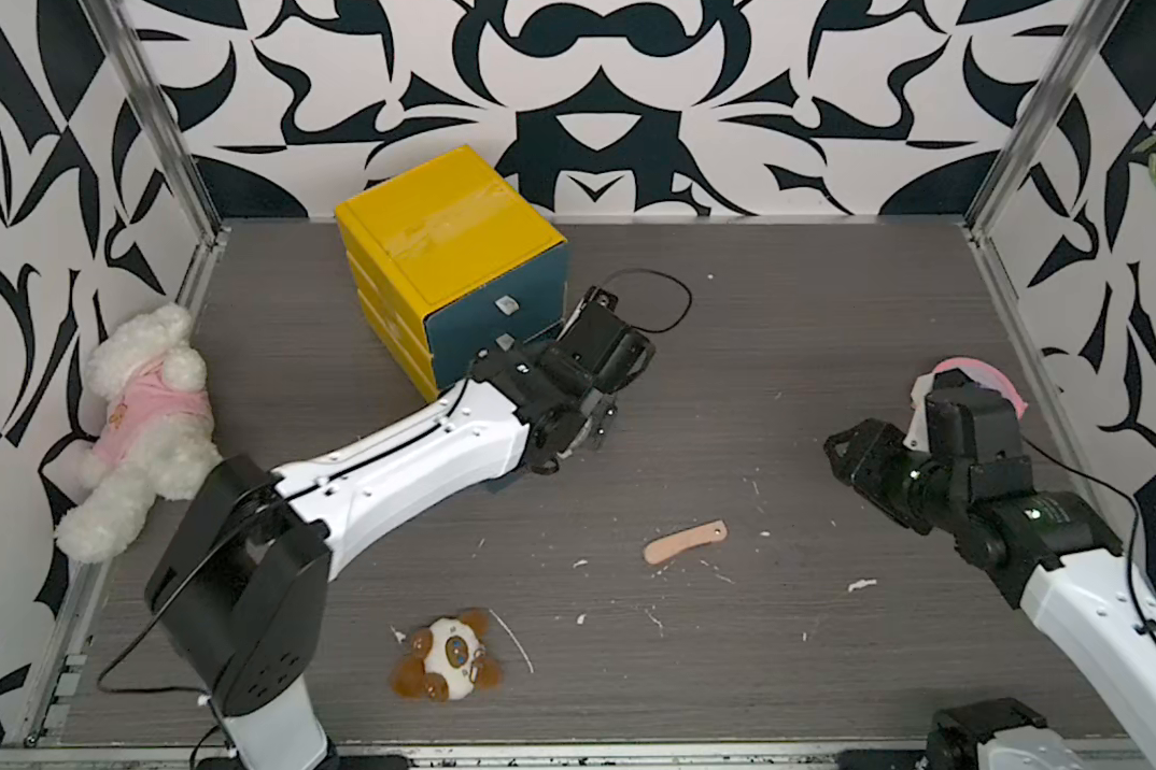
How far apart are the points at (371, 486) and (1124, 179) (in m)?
0.944
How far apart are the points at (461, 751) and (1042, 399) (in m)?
0.856
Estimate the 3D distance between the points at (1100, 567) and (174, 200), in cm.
116.9
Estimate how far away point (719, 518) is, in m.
0.924
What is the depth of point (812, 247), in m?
1.232
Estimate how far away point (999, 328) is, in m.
1.134
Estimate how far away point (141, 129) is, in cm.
109.3
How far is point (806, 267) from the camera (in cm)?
121.1
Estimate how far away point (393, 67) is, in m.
1.071
